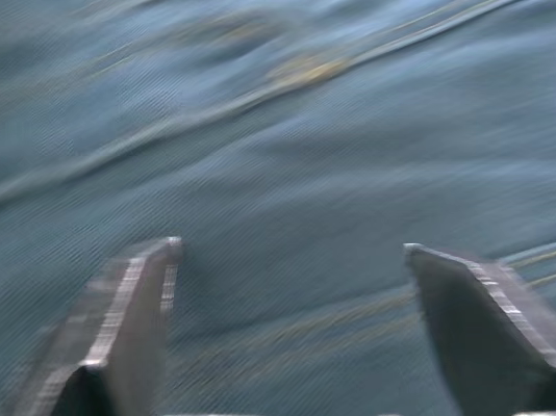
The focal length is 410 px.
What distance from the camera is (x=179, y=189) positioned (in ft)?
0.410

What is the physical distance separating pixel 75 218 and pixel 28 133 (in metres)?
0.040

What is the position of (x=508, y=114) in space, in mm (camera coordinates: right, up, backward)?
(82, 33, -146)

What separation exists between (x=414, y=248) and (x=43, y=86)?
0.139m

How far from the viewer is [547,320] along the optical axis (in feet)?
0.217

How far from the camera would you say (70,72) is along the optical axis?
14.8 centimetres

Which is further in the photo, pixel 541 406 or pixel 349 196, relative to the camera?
pixel 349 196

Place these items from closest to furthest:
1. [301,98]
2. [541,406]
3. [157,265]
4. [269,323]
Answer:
[541,406] < [157,265] < [269,323] < [301,98]

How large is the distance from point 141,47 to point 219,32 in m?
0.030

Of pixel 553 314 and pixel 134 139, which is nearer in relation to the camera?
pixel 553 314

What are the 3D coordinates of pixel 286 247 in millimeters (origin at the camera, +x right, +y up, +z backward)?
(2, -12, -120)

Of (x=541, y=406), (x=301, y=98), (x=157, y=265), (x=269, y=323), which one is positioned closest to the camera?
(x=541, y=406)

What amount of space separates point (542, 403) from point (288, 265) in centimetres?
6.9

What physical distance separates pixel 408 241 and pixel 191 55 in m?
0.102

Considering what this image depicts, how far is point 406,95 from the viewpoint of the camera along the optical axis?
145 mm

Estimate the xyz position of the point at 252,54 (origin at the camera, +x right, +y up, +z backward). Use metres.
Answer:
(-0.010, 0.057, -0.152)

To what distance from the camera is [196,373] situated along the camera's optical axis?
107mm

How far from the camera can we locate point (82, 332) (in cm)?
6.2

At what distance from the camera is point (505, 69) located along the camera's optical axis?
153mm

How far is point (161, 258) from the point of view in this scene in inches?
3.45

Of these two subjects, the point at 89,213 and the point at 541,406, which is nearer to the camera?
the point at 541,406

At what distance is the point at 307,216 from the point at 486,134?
72 millimetres

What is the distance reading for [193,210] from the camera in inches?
4.82
